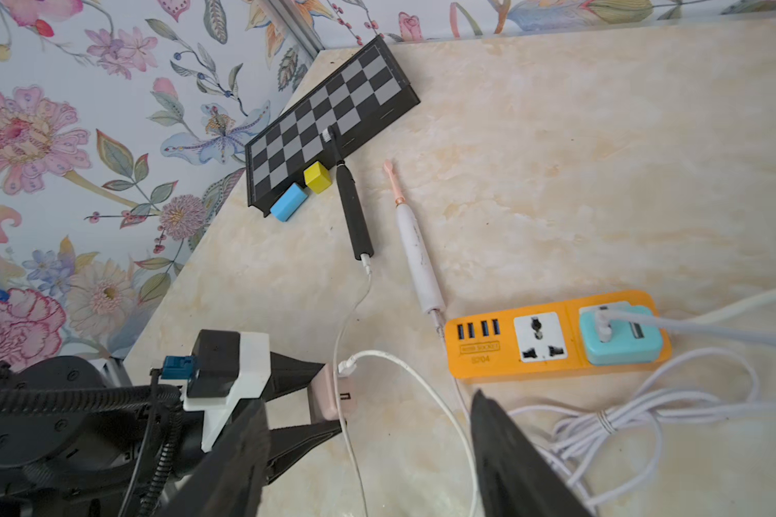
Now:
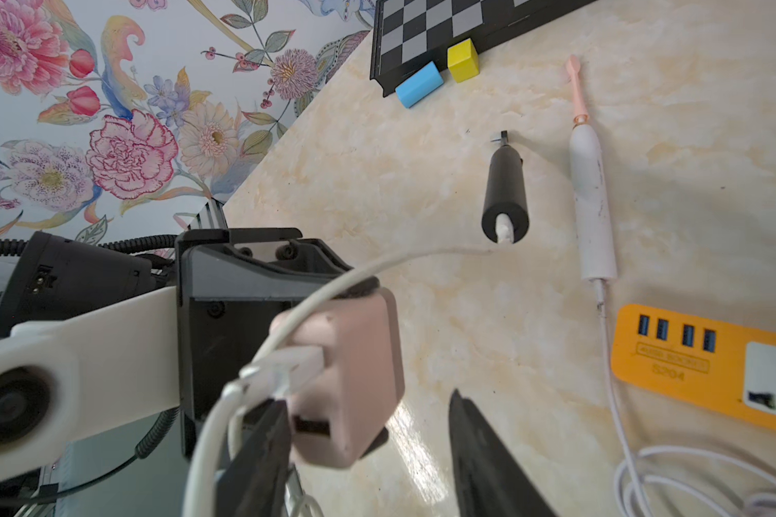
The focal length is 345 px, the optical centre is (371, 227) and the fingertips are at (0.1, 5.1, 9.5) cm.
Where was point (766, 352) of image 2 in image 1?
[523, 321]
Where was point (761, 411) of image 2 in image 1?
[531, 362]
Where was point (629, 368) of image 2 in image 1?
[460, 366]
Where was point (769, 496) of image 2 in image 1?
[560, 422]
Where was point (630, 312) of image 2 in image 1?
[451, 326]
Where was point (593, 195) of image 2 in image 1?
[415, 251]
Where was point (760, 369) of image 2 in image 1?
[523, 334]
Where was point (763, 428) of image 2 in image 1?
[536, 374]
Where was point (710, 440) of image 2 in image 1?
[522, 398]
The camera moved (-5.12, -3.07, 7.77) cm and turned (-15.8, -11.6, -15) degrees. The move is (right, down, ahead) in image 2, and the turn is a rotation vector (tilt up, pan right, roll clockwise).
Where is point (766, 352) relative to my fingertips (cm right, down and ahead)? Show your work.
In image 1: (523, 321)
Lens distortion: small
With the camera's turn undone = (523, 321) rotated by (15.8, 11.6, 15) degrees = (584, 276)
Disparity in x = 584 - 766 = -182 px
Pixels from centre = 584 - 371 = 213 px
Depth = (focal length · move right - pixels from centre · move ahead) / disparity = (345 · (-5.12) - 213 · 7.77) / (-182) = (-1766.4 - 1655.01) / (-182) = -3421.41 / (-182) = 18.8 cm
Right of the camera ≈ 21.5 cm
Down from the camera ≈ 6.4 cm
Offset = (right, down, depth) - fingertips = (21.5, 6.4, 18.8) - (0.1, 5.1, 9.5) = (21.4, 1.3, 9.3) cm
Between the fingers? no
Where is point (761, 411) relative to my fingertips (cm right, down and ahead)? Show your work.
In image 1: (531, 362)
Lens distortion: small
With the camera's turn undone = (531, 362) rotated by (15.8, 11.6, 15) degrees = (575, 316)
Disparity in x = 575 - 761 = -186 px
Pixels from centre = 575 - 371 = 204 px
Depth = (focal length · move right - pixels from centre · move ahead) / disparity = (345 · (-5.12) - 204 · 7.77) / (-186) = (-1766.4 - 1585.08) / (-186) = -3351.48 / (-186) = 18.0 cm
Right of the camera ≈ 20.4 cm
Down from the camera ≈ 9.0 cm
Offset = (right, down, depth) - fingertips = (20.4, 9.0, 18.0) - (0.1, 5.1, 9.5) = (20.3, 3.9, 8.5) cm
Between the fingers? no
